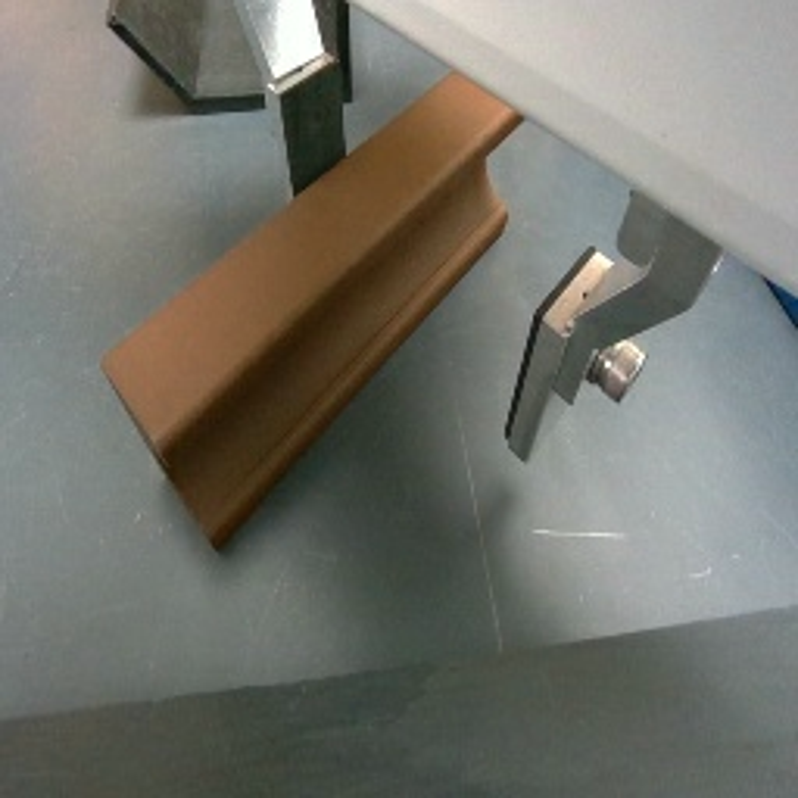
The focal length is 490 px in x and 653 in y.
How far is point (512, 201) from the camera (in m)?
0.218
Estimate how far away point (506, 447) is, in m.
0.165
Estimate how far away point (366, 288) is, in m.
0.159
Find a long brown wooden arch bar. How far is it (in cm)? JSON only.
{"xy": [229, 384], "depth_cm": 11.8}
